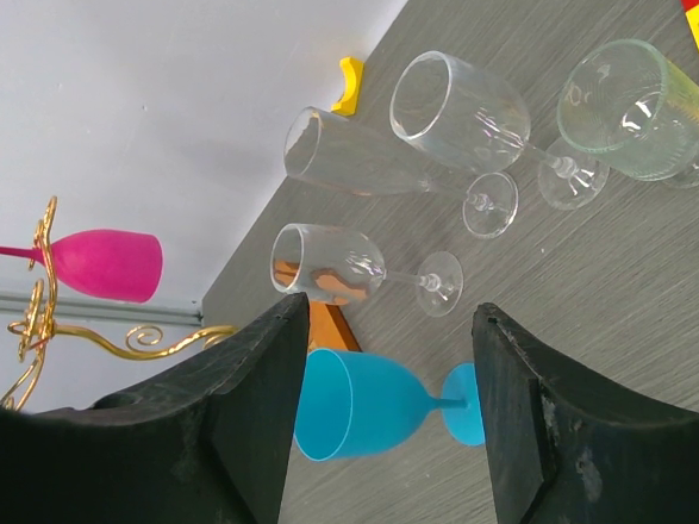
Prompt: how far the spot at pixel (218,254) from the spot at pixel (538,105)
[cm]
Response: roughly 72.4 centimeters

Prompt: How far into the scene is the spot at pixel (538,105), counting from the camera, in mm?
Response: That's 460 millimeters.

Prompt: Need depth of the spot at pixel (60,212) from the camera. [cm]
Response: 86.3 centimeters.

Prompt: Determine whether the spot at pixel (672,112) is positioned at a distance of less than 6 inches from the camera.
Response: no

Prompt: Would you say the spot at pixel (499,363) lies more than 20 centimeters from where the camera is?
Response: no

